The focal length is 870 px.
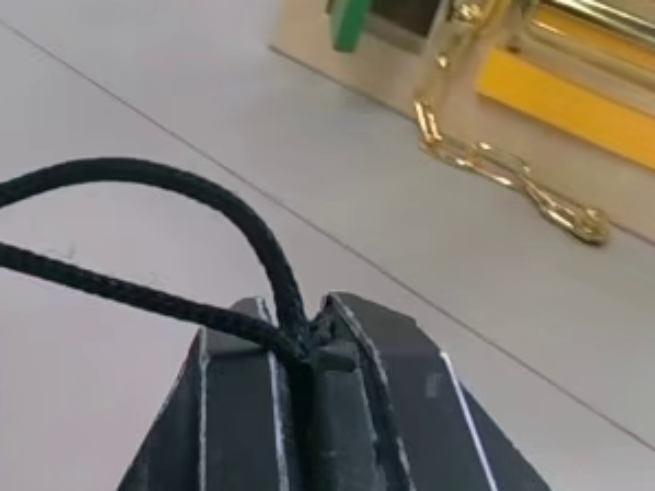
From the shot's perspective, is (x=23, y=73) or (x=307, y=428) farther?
(x=23, y=73)

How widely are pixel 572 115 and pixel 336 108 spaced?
0.313 feet

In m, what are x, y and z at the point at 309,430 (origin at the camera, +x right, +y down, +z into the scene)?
(-0.002, 0.016, 0.076)

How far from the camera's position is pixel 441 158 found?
0.365 meters

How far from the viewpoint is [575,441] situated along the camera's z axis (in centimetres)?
23.1

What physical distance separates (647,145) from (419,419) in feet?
0.961

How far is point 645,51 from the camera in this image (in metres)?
0.329

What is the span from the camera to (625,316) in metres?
0.295

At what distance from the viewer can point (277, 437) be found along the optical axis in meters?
0.071

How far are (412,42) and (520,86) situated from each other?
49mm

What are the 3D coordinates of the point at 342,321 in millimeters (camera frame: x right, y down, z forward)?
(1, 7, 87)

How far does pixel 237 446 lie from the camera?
0.069 metres

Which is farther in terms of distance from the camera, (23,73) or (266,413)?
(23,73)

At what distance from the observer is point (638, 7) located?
1.065 ft

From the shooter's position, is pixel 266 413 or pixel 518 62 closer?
pixel 266 413

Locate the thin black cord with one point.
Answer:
[97,250]

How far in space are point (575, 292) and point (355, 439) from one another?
242 mm

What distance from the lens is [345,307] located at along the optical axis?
0.288 feet
